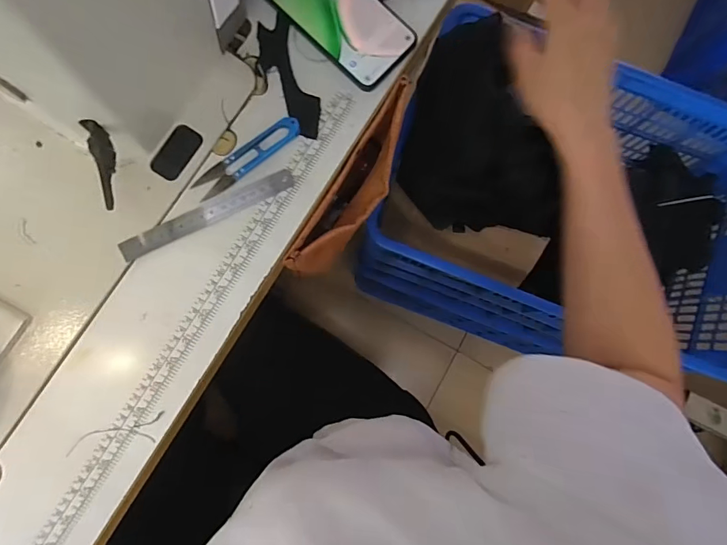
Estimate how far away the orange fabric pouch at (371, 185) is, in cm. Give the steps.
Endpoints: (413, 83), (292, 272)
Physical size ≈ 24.2 cm
Apparent size = √((413 - 292)² + (272 - 83)²) = 224 px
Focal length ≈ 430 px
Depth = focal length × physical size / apparent size = 430 × 24.2 / 224 = 46.5 cm
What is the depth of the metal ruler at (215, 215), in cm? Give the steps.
Endpoints: (121, 254), (292, 174)
Physical size ≈ 17.8 cm
Apparent size = √((292 - 121)² + (254 - 174)²) = 189 px
Depth = focal length × physical size / apparent size = 430 × 17.8 / 189 = 40.5 cm
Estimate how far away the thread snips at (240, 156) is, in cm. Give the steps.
Endpoints: (194, 187), (293, 117)
Physical size ≈ 11.6 cm
Apparent size = √((293 - 194)² + (187 - 117)²) = 121 px
Depth = focal length × physical size / apparent size = 430 × 11.6 / 121 = 41.2 cm
